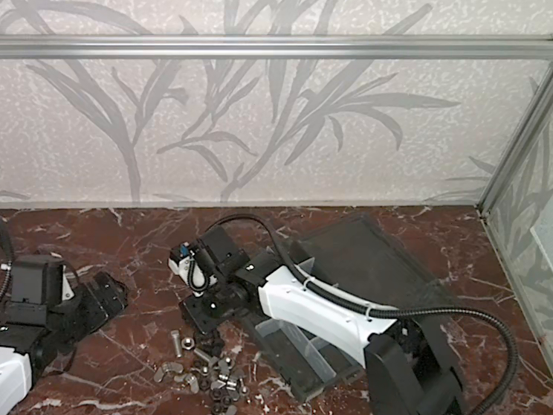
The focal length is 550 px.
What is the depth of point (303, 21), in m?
0.962
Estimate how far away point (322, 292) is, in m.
0.660
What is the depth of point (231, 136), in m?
1.145
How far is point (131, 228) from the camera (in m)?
1.203
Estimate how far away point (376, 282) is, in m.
1.105
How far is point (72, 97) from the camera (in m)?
1.074
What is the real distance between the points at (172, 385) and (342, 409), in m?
0.296
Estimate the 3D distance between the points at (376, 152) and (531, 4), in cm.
37.4
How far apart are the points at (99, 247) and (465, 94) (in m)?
0.803
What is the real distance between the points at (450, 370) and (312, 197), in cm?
72.6
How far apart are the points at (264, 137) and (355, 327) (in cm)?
64.3
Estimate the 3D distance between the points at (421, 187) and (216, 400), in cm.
70.8
